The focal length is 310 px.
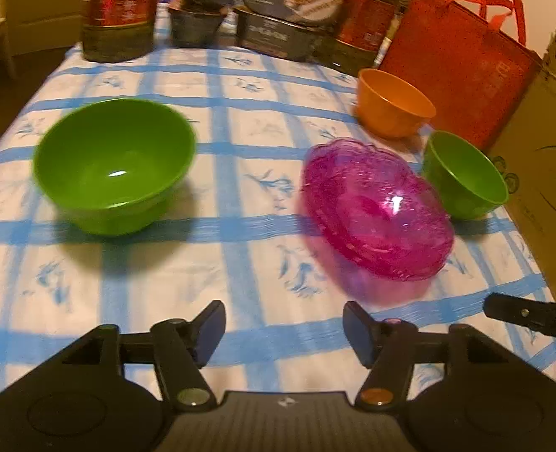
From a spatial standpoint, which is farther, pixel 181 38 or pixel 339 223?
pixel 181 38

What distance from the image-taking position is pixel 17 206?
0.802ft

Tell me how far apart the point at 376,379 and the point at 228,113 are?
41.9 cm

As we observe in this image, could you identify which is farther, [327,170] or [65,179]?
[327,170]

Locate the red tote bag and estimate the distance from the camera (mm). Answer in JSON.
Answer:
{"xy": [458, 61], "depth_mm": 491}

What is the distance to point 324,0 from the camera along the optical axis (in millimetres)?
516

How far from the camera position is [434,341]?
8.1 centimetres

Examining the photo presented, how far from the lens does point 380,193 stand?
370 millimetres

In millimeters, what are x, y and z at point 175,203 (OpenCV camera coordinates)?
(-103, -23, 302)

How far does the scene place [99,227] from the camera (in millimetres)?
219

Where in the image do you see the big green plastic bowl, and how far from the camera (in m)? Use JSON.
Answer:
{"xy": [116, 166], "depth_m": 0.288}

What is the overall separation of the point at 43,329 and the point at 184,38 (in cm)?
57.3

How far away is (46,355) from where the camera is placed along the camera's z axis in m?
0.18

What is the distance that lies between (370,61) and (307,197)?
53.7 centimetres

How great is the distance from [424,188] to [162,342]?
1.167 feet

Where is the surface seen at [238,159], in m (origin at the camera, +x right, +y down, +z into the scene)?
(-0.046, -0.078, 0.362)

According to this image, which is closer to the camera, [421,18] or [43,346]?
[43,346]

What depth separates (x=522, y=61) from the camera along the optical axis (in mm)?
377

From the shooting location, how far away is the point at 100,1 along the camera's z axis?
0.37m
